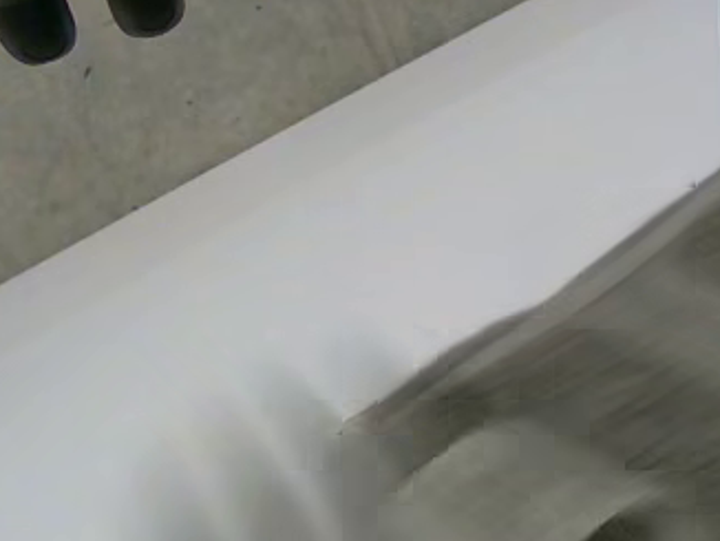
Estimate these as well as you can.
the point at (228, 111) z distance from camera: 66.2 centimetres
distance from camera to the point at (286, 23): 66.1 centimetres
distance the point at (286, 23) to the point at (204, 186): 13.9 centimetres
